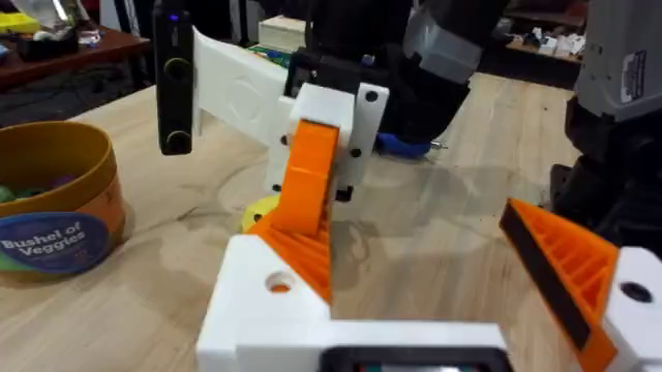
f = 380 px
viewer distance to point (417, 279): 0.371 meters.
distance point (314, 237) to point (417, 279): 0.233 meters.
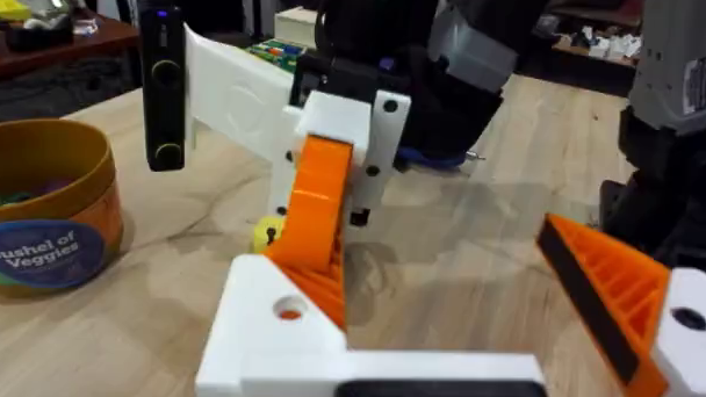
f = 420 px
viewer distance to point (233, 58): 0.258 meters.
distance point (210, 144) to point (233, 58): 0.331 meters.
